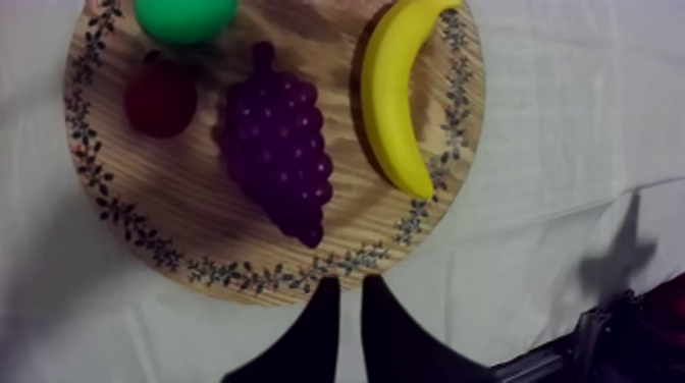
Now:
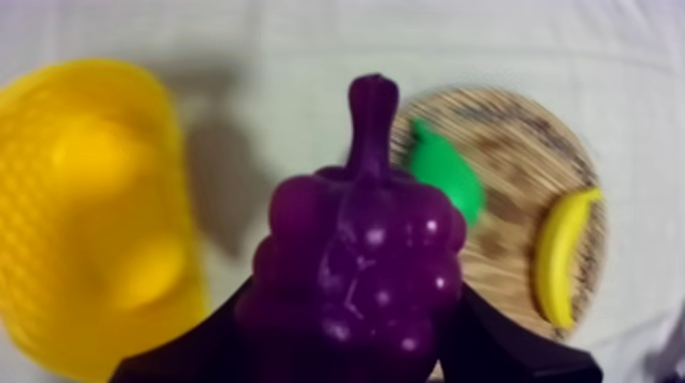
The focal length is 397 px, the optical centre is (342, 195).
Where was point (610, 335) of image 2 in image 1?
[518, 224]
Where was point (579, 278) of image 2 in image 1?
[448, 128]
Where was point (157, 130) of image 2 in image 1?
out of view
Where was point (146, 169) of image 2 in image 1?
out of view
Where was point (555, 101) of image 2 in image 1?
out of view
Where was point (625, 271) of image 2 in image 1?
[530, 130]
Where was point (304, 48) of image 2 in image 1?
out of view
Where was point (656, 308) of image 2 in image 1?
[589, 193]
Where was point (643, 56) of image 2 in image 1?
out of view
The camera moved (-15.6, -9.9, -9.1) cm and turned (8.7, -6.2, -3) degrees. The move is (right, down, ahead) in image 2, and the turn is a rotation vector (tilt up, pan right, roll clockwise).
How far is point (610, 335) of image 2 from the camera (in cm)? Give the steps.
In image 1: (518, 224)
Lens distortion: too large to triangulate
Depth ≈ 41.3 cm
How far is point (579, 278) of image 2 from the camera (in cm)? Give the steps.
In image 1: (448, 128)
Lens distortion: too large to triangulate
Depth ≈ 38.6 cm
